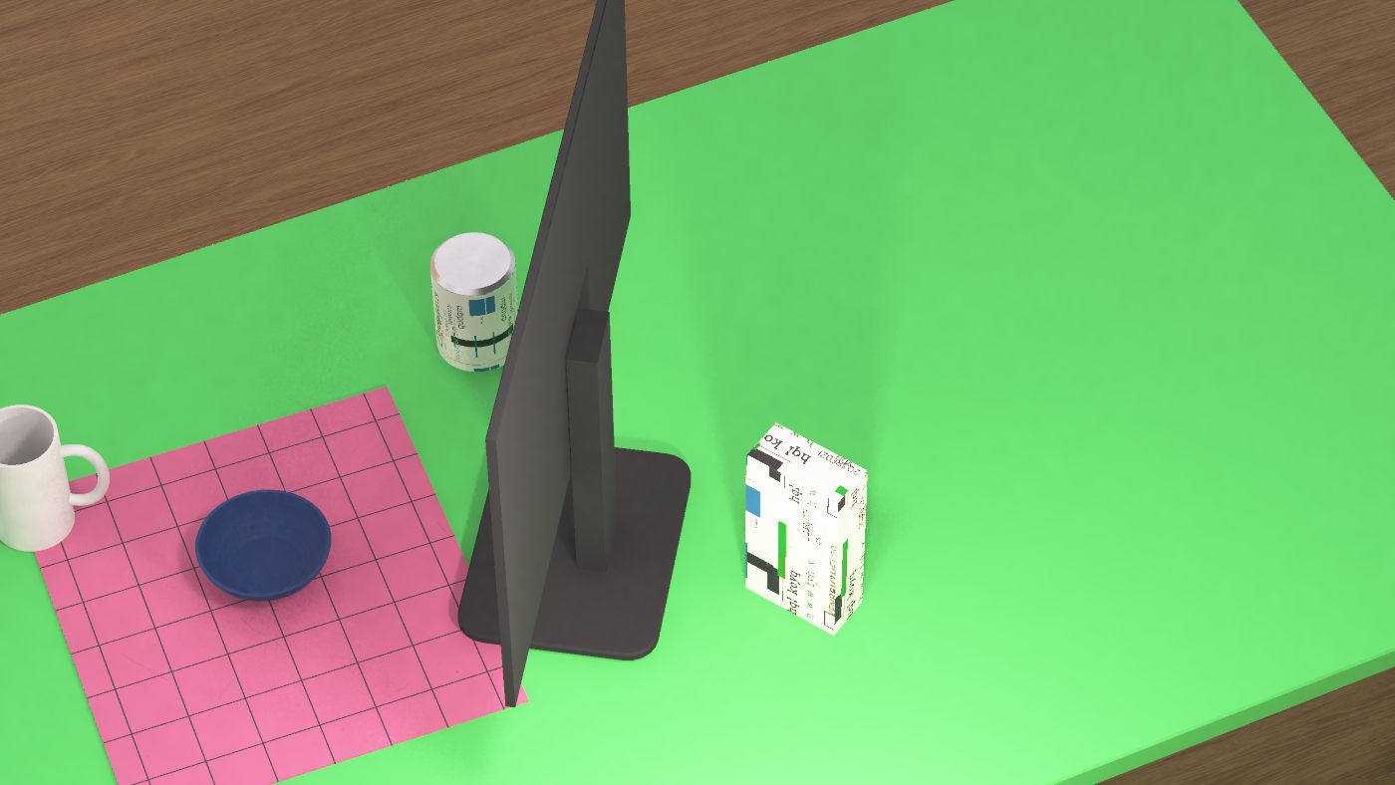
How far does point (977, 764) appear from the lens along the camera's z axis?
10.460 ft

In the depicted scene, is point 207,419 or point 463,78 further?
point 463,78

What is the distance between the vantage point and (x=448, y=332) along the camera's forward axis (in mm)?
3429

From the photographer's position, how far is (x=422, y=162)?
481.8 cm

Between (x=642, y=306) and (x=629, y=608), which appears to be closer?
(x=629, y=608)

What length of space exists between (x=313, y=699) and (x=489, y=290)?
39.8 centimetres

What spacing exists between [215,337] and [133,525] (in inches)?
8.72

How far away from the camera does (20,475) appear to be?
3257 mm

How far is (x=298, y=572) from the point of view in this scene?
130.42 inches

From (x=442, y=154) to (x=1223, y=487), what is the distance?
1.69m

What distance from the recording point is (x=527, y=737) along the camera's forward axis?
3208mm

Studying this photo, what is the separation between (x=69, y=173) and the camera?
4.81 metres

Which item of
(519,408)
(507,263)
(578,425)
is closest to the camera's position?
(519,408)

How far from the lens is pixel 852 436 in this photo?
3413 millimetres

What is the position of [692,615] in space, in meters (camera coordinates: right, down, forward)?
(-0.005, 0.187, 3.288)

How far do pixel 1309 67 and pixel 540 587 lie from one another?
2.08 meters

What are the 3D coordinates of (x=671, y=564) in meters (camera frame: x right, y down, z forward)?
(-0.022, 0.145, 3.308)
